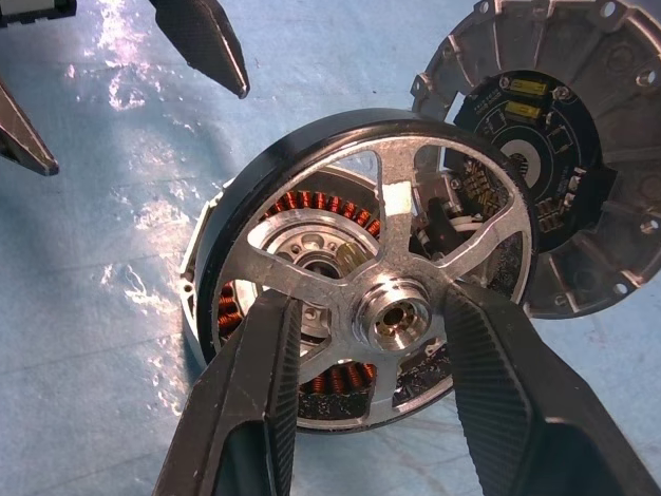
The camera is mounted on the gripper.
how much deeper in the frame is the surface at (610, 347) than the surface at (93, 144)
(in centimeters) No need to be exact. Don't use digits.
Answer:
three centimetres
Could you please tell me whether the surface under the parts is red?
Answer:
No, it's light blue.
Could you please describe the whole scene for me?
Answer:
A dark gripper with two ribbed fingers is at a spoked metal rotor with a black rim, which sits over a ring of copper windings. Behind it to the right is a round grey metal cover with a dark circuit board in its middle. Everything rests on a shiny light blue surface, and the dark pointed tips of another tool show at the upper left.
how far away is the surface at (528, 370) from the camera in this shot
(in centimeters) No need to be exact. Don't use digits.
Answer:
six centimetres
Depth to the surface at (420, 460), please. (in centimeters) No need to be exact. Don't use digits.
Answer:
sixteen centimetres
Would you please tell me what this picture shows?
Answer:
It shows a partly disassembled electric motor on a light blue surface, with a gripper's fingers at its spoked rotor.
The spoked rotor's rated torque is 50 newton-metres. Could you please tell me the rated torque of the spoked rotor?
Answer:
50 newton-metres.
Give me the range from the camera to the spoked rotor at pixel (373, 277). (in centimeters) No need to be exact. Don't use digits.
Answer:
nine centimetres
